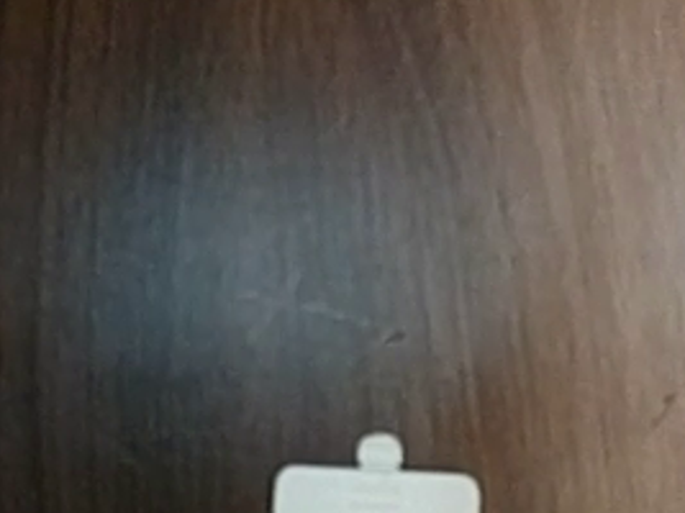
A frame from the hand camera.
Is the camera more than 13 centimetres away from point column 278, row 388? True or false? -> False
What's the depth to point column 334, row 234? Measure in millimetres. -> 105 millimetres
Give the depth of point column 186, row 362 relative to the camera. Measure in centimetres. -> 10.4 centimetres
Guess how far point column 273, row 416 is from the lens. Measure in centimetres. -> 10.2 centimetres
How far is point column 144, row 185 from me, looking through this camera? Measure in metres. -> 0.108 metres
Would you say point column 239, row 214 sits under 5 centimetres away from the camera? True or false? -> False
